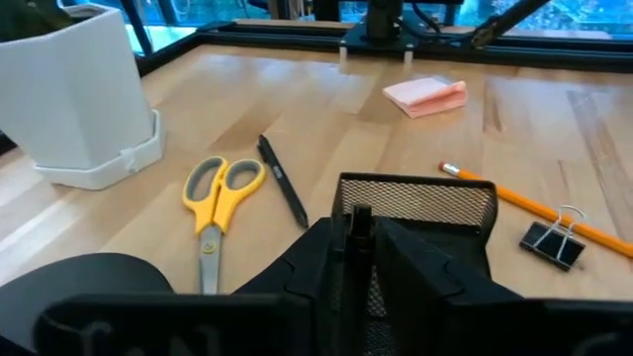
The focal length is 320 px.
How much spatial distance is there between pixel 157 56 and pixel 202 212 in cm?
43.0

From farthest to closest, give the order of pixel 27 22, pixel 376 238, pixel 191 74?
pixel 191 74 → pixel 27 22 → pixel 376 238

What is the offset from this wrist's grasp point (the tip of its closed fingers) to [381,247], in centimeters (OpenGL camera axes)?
(0.7, 0.0, 1.9)

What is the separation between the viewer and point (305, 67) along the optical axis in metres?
0.533

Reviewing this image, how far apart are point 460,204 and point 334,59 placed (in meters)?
0.402

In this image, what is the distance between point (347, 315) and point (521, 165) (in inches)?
11.74

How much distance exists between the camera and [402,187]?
9.17 inches

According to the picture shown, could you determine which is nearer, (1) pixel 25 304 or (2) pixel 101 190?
(1) pixel 25 304

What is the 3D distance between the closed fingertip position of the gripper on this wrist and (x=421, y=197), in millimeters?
143

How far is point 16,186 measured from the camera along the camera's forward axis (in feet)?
1.068

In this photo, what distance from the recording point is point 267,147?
34.7 centimetres

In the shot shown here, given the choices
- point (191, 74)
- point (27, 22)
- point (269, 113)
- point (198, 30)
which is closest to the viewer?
point (27, 22)

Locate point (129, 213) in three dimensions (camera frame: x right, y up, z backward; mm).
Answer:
(-174, -29, -290)

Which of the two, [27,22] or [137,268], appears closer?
[137,268]

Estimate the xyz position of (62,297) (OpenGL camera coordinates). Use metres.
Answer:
(-0.158, -0.072, -0.195)

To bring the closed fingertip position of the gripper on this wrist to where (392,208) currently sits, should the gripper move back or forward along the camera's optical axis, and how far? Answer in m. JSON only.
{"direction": "forward", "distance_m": 0.138}

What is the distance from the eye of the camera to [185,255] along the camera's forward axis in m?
0.250

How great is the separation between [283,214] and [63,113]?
20.3cm

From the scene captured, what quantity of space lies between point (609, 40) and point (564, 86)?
109mm

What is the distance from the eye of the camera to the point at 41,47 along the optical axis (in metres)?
0.234

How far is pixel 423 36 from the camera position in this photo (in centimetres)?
53.1

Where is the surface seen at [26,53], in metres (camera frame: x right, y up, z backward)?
(-0.216, 0.094, -0.234)

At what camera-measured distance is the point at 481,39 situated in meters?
0.473

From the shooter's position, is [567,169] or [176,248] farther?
[567,169]

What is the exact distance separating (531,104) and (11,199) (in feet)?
1.953

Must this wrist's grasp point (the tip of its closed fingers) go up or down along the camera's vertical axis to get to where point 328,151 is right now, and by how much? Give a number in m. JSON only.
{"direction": "up", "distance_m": 0.051}

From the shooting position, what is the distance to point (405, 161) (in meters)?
0.328
